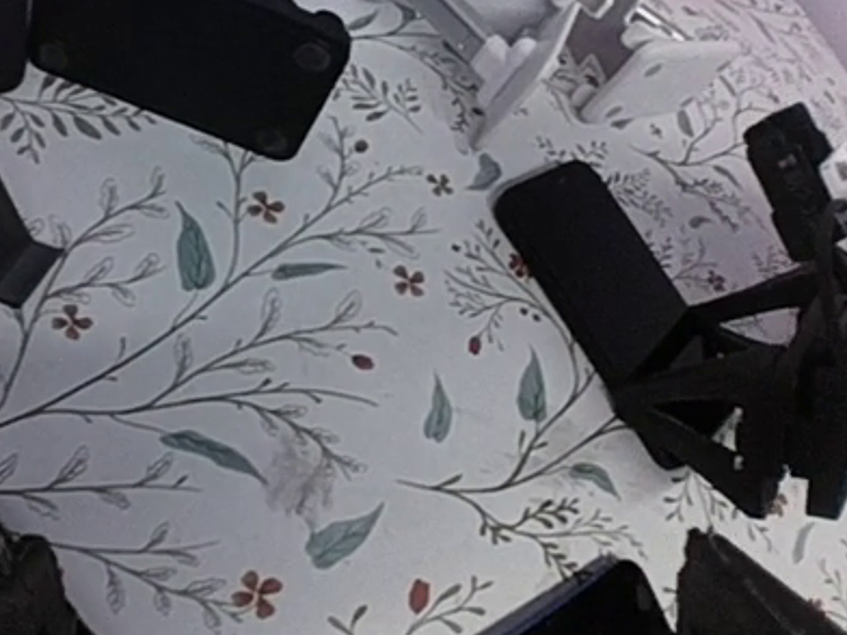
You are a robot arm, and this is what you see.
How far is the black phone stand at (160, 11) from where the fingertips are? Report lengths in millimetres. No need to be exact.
202 mm
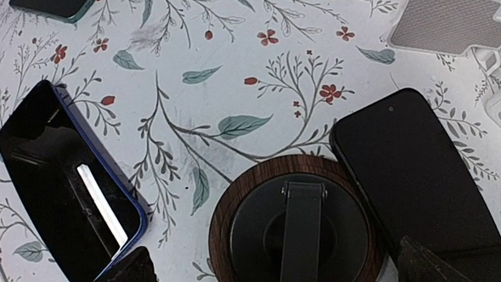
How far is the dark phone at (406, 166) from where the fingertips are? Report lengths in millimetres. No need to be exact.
95 mm
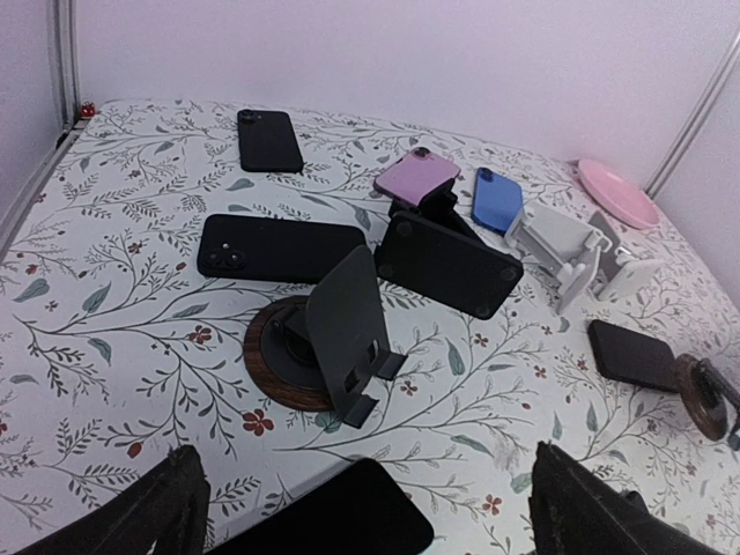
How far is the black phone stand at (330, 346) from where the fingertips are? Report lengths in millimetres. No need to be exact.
125 mm
